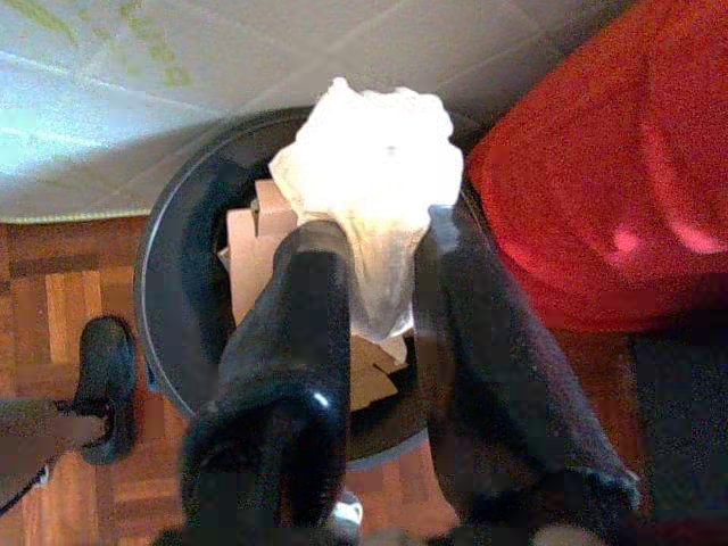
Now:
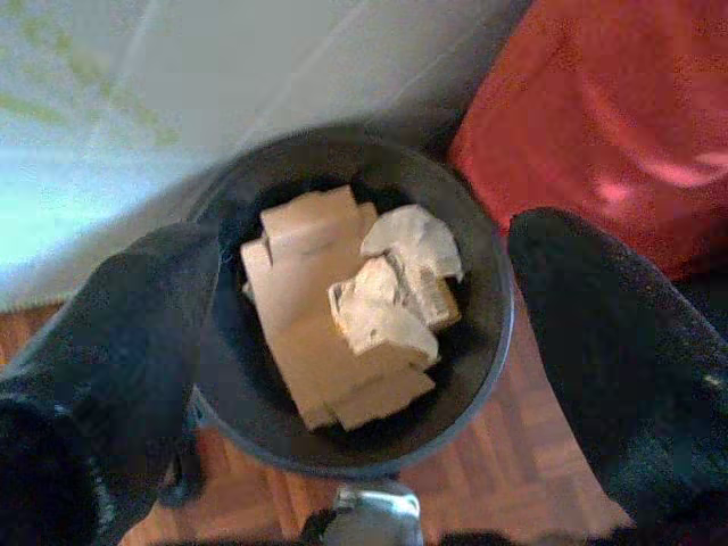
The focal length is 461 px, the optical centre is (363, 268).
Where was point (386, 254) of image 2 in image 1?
hidden
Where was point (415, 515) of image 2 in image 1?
[357, 521]
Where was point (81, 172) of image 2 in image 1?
[73, 92]
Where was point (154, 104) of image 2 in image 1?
[175, 37]
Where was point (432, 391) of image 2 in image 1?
[395, 396]
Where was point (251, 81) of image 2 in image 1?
[288, 39]
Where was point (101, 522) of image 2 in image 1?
on the gripper
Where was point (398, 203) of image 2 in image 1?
hidden
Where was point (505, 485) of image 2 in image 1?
[439, 497]
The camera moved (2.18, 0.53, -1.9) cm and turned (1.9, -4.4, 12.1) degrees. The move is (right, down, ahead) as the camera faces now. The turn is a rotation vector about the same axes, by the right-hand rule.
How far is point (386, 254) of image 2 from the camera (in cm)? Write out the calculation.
Same point in image 1: hidden, so can't triangulate
Depth ≈ 50.8 cm
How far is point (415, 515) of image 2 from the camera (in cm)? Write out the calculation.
Same point in image 1: (357, 521)
Lens distortion: small
With the camera's turn undone = (357, 521) rotated by (-1.9, 4.4, -12.1) degrees = (449, 535)
Parallax in x = 449 − 415 = 34 px
Pixels from centre = 449 − 363 = 86 px
Depth = (focal length × move right − pixels from centre × move ahead) / parallax = (461 × 2.18 − 86 × (-1.9)) / 34 = (1004.98 − (-163.4)) / 34 = 1168.38 / 34 = 34.4 cm
